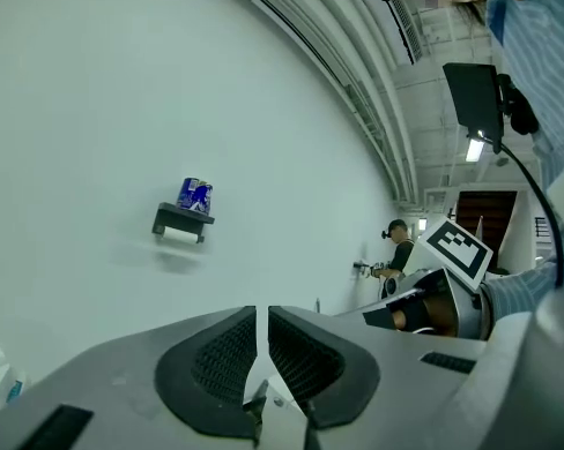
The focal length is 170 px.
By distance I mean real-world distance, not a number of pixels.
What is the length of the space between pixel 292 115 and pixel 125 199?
3.243 feet

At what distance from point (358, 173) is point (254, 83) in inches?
56.88

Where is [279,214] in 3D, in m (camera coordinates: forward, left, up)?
(0.891, 0.014, 0.056)

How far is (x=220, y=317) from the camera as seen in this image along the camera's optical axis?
86mm

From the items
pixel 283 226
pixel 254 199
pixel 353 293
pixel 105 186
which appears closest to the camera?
pixel 105 186

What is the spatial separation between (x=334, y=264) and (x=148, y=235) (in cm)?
129.9

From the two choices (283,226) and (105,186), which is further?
(283,226)

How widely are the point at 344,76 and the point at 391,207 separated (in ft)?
9.190

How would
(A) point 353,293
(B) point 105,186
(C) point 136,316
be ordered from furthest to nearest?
(A) point 353,293 → (C) point 136,316 → (B) point 105,186

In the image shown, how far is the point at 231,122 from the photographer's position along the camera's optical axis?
0.666 meters

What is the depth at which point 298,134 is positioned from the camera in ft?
3.312

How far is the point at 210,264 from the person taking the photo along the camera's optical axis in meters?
0.624

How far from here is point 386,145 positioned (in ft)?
7.060

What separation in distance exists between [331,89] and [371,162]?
117.8 centimetres

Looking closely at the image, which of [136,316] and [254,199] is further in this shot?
[254,199]

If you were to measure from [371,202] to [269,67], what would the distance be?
1.928 metres

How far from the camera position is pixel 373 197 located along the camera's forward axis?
2254 mm

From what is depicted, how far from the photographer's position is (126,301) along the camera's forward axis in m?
0.398

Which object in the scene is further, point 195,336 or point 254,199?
point 254,199

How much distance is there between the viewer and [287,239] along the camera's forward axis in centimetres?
94.4

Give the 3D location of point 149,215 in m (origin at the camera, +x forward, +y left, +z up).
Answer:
(0.457, 0.415, 0.030)

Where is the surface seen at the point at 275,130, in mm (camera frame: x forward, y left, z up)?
(864, 25, 504)

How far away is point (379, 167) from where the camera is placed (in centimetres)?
258.7
